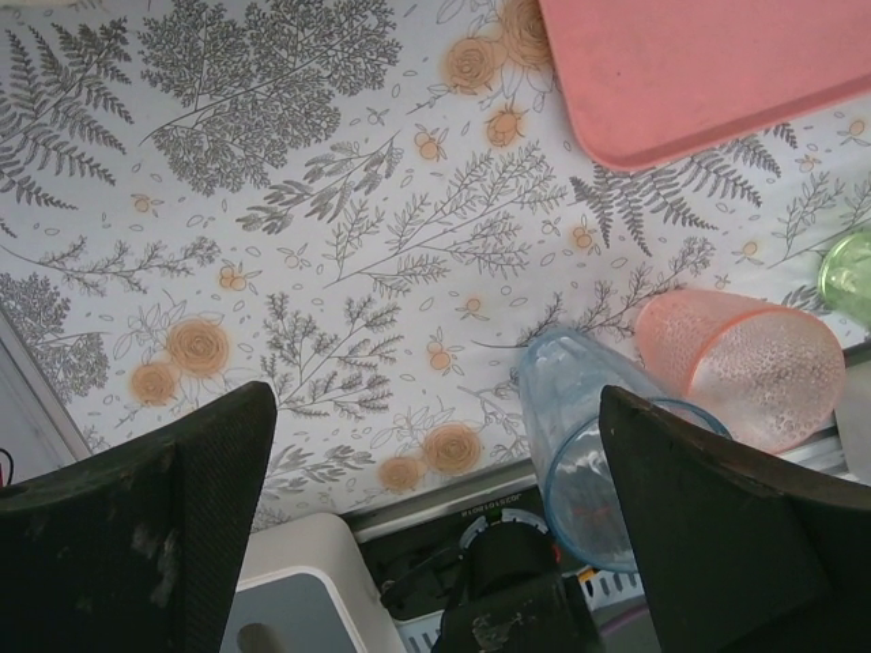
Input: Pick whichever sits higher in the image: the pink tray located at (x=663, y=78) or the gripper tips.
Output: the pink tray located at (x=663, y=78)
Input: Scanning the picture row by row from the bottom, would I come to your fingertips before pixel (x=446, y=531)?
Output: no
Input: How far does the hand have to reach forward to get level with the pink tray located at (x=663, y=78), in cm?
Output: 22.3
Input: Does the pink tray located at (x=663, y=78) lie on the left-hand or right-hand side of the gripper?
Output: right
